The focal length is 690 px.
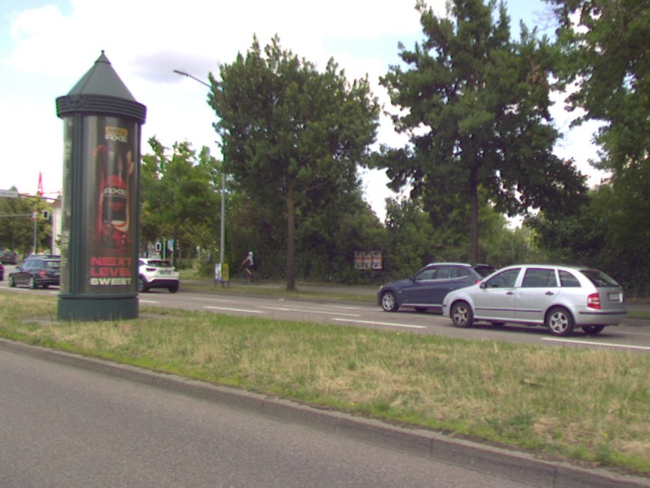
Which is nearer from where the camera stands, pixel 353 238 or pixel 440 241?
pixel 440 241

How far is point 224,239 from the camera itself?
43.6 metres

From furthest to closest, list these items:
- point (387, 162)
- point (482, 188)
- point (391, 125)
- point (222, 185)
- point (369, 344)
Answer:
point (222, 185), point (482, 188), point (387, 162), point (391, 125), point (369, 344)

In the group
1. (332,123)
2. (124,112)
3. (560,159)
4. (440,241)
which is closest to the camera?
(124,112)

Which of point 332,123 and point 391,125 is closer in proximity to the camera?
point 391,125

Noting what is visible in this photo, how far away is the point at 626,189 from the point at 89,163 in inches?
770

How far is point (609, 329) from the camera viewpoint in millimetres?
12517

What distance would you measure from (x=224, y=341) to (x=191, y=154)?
30172mm

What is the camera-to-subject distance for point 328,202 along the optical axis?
3153cm

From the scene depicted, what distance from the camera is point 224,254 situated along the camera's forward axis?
143 feet

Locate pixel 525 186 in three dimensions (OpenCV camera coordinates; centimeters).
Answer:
(682, -190, 2270)

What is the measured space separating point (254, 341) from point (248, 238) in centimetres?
3744

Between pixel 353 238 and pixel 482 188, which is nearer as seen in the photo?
pixel 482 188

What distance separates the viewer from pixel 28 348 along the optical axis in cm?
1058

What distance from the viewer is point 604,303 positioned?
1255 cm

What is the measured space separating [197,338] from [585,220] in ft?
70.0

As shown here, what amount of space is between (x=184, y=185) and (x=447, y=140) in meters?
17.3

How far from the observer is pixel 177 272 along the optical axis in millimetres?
32428

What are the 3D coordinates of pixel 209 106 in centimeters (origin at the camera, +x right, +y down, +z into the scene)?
(-496, -584, 3091)

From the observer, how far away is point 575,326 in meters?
13.0

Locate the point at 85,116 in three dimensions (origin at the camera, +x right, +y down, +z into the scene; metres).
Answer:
(-4.62, -2.42, 14.09)

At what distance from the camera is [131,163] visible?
48.3 ft

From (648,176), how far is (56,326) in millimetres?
18951
